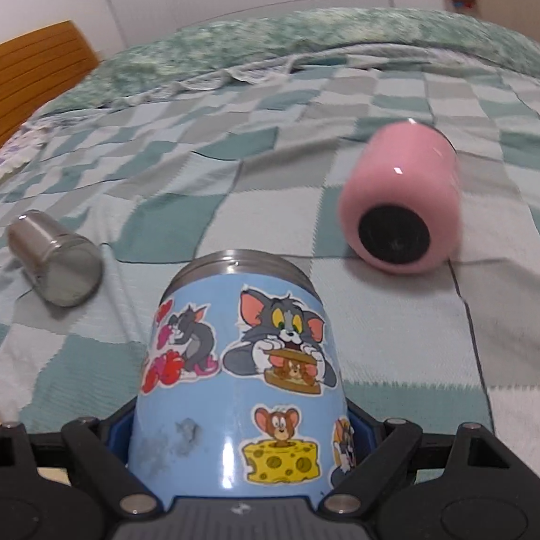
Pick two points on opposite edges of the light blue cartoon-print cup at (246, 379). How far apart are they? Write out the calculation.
Physical size ≈ 6.2 cm
Endpoints: (142, 379), (340, 379)
Size in pixels = 340 - 142 = 198 px
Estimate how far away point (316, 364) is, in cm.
10.1
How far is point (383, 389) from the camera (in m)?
0.17
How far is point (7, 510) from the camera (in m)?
0.05
